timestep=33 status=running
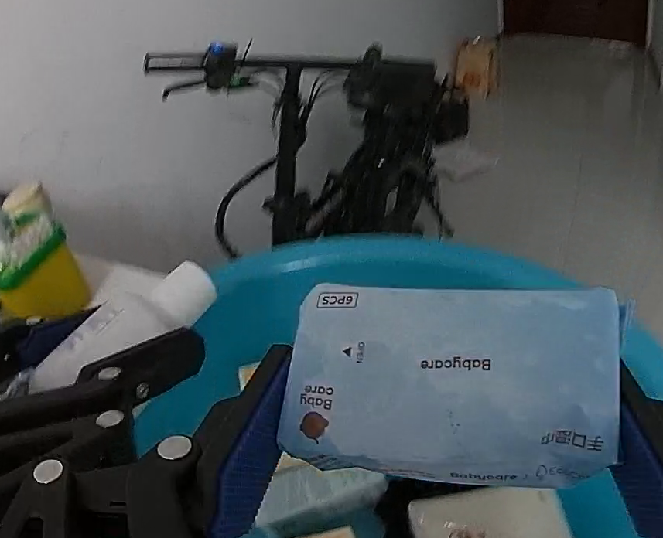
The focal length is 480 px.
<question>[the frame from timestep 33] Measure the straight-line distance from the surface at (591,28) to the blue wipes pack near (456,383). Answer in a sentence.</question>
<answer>Between the surface at (591,28) and the blue wipes pack near (456,383), the distance is 3.982 m.</answer>
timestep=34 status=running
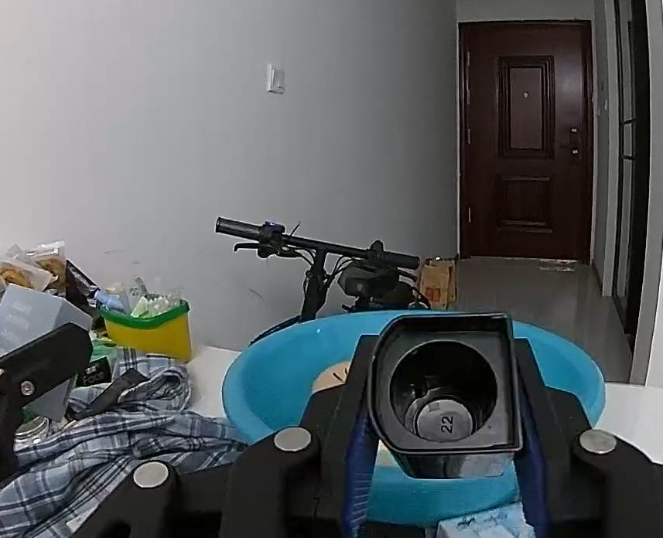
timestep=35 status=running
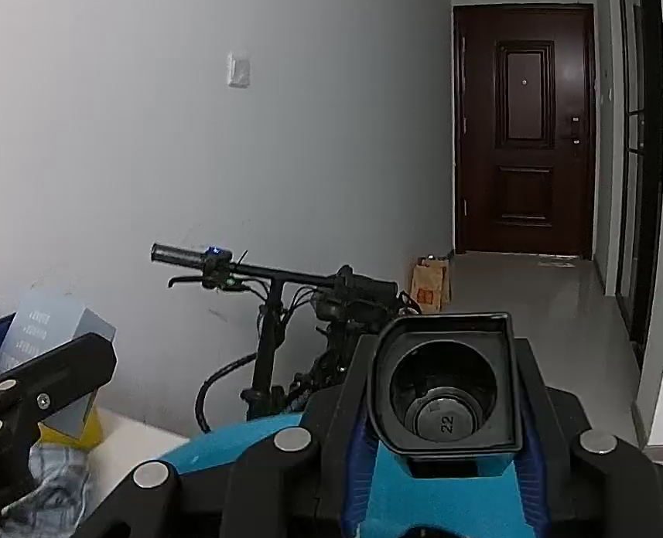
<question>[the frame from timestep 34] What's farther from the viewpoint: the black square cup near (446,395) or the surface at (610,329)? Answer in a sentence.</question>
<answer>From the camera's viewpoint, the farther of the black square cup near (446,395) and the surface at (610,329) is the surface at (610,329).</answer>
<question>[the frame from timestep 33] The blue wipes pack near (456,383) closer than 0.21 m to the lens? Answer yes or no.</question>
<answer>Yes.</answer>
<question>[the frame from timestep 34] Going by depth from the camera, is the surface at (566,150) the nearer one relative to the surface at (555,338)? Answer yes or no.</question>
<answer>No.</answer>
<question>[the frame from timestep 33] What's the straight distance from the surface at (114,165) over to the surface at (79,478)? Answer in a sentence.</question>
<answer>The surface at (114,165) and the surface at (79,478) sit about 0.922 m from each other.</answer>
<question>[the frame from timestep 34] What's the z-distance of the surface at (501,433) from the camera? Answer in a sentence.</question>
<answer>Measured from the camera, the surface at (501,433) is 0.083 m away.</answer>
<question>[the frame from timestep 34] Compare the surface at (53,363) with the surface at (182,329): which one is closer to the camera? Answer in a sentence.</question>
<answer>Checking the surface at (53,363) against the surface at (182,329), the one with less depth is the surface at (53,363).</answer>
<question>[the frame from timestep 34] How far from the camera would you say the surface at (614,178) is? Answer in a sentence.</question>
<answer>Measured from the camera, the surface at (614,178) is 2.795 m away.</answer>
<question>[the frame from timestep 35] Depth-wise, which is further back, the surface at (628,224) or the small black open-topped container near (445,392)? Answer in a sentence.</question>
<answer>Of the surface at (628,224) and the small black open-topped container near (445,392), the camera is farther from the surface at (628,224).</answer>
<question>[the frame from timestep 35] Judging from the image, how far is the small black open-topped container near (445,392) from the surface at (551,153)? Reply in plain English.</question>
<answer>Straight-line distance, the small black open-topped container near (445,392) to the surface at (551,153): 3.958 m.</answer>
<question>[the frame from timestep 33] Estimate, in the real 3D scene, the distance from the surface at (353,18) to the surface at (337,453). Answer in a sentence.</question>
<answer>The distance of the surface at (353,18) from the surface at (337,453) is about 1.695 m.</answer>
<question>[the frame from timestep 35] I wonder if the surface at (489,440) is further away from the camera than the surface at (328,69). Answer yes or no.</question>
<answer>No.</answer>
